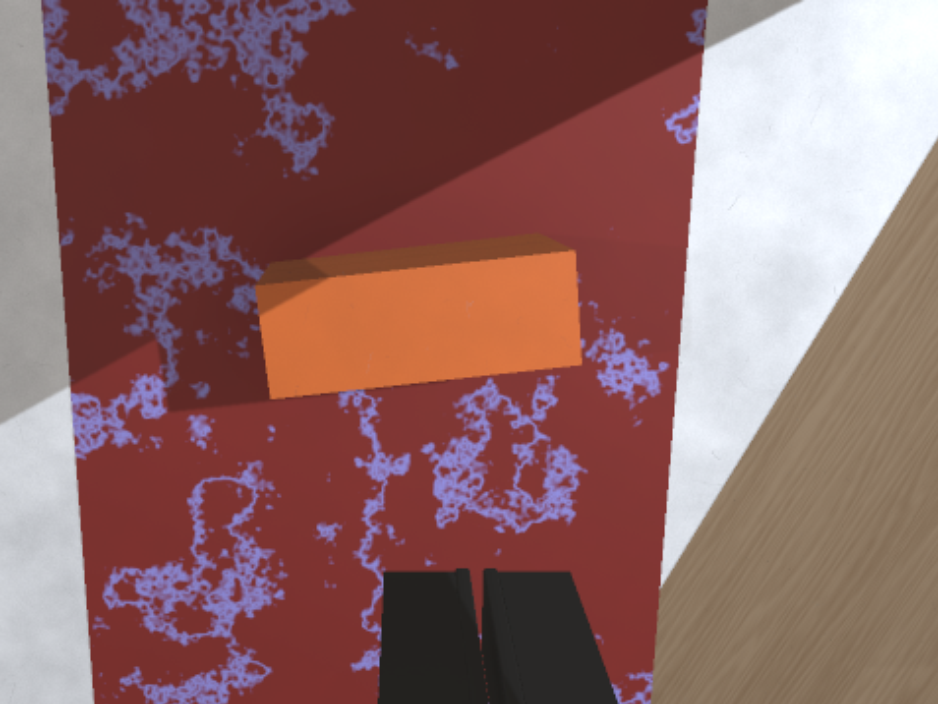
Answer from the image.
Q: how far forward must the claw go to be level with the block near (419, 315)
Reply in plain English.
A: Along the tool axis, the block near (419, 315) sits beyond the tool tip by 22.2 cm.
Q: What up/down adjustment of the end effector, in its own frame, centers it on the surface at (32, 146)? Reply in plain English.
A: In the eye-in-hand camera, the up/down gap between the gripper's aim and the surface at (32, 146) is 5.7 cm up.
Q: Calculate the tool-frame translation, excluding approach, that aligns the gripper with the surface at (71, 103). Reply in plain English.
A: The horizontal and vertical correction to target the surface at (71, 103) is 15.6 cm to the left and 7.6 cm up.
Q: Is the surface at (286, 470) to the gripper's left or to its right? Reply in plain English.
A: To reach the surface at (286, 470), the hand has to go left.
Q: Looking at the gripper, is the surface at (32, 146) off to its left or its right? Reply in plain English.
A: With respect to the fingers, the surface at (32, 146) is located on the left.
